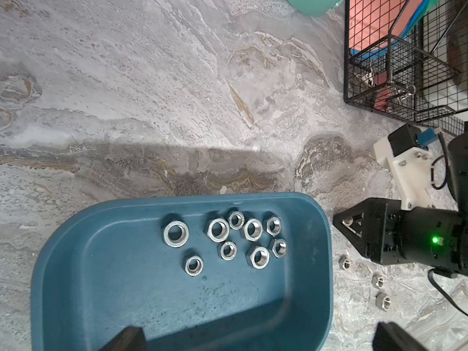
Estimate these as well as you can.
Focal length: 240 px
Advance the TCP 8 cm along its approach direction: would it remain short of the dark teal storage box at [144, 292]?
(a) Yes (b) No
a
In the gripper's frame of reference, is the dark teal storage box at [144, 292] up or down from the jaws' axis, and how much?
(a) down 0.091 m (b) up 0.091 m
a
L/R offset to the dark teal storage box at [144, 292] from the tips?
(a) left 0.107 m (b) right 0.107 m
a
